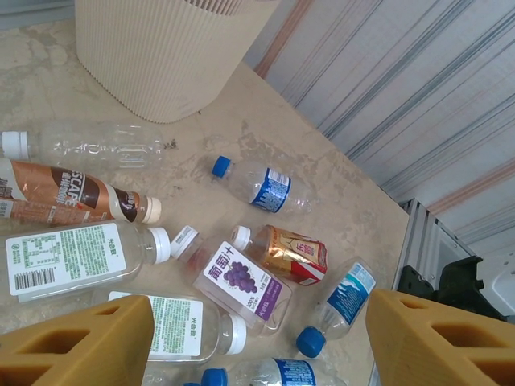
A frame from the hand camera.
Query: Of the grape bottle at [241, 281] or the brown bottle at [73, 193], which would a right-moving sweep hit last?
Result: the grape bottle
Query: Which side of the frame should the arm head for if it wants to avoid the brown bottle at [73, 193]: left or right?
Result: right
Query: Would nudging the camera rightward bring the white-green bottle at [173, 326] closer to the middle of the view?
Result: no
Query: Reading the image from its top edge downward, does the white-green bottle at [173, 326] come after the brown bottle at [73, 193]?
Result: yes
